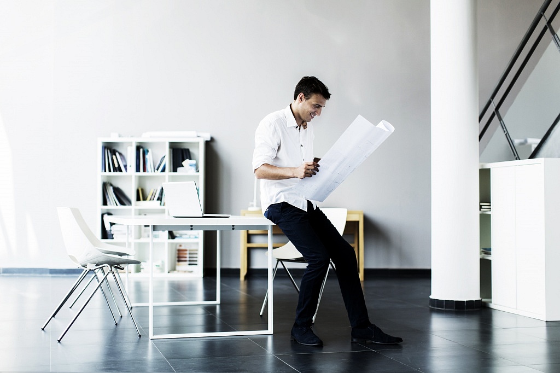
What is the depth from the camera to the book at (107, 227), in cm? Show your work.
Opposite edges: (106, 212), (106, 239)
Actual size parallel to the image plane ~ 33.2 cm
Size in pixels = 239 - 212 = 27 px
Focal length ~ 590 px
Distance = focal length * actual size / size in pixels = 590 * 33.2 / 27 = 725.5 cm
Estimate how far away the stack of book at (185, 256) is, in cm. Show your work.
Opposite edges: (187, 244), (187, 272)
Actual size parallel to the image plane ~ 35.9 cm
Size in pixels = 272 - 244 = 28 px
Distance = focal length * actual size / size in pixels = 590 * 35.9 / 28 = 756.5 cm
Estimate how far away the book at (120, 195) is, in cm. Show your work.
Opposite edges: (113, 186), (129, 205)
Actual size parallel to the image plane ~ 32.0 cm
Size in pixels = sqrt((129 - 113)**2 + (205 - 186)**2) = 25 px
Distance = focal length * actual size / size in pixels = 590 * 32.0 / 25 = 755.2 cm
